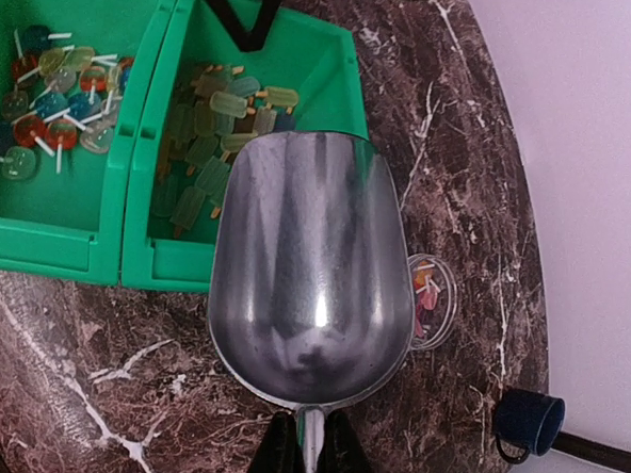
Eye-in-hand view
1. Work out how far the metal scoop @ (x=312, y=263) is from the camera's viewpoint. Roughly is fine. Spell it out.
ten centimetres
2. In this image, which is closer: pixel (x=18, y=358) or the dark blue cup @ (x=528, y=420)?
pixel (x=18, y=358)
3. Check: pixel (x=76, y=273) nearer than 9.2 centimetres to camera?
no
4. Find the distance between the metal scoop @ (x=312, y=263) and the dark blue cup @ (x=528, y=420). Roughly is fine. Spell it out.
forty-nine centimetres
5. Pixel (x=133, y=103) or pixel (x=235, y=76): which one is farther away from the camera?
pixel (x=235, y=76)
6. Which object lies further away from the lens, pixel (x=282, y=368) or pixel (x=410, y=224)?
pixel (x=410, y=224)
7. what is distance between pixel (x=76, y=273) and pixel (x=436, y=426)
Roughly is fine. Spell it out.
forty-two centimetres
